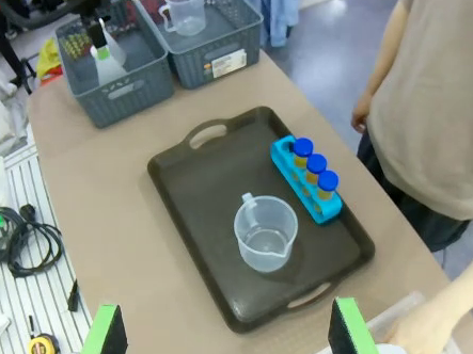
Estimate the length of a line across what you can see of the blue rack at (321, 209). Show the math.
True span ≈ 17.7 cm
Edges: (278, 139), (333, 218)
Span in the image = √((333 - 278)² + (218 - 139)²) = 96 px
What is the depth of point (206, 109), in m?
0.847
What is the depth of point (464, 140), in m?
0.546
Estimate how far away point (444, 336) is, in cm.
44.7
